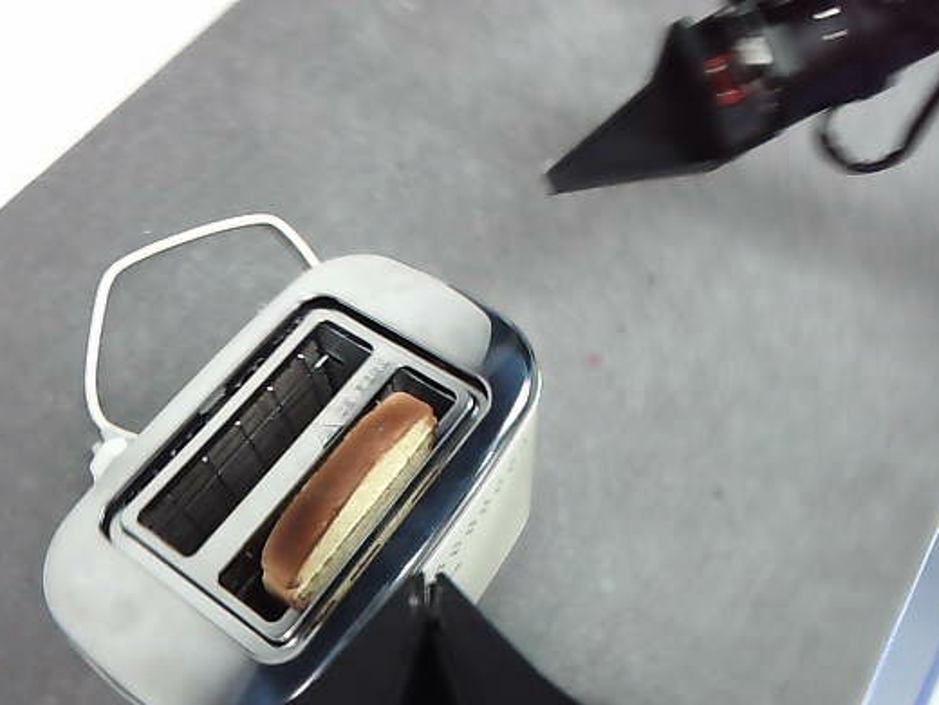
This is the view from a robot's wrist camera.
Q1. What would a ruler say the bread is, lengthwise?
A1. about 10.9 cm

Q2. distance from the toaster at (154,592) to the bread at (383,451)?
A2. about 12.0 cm

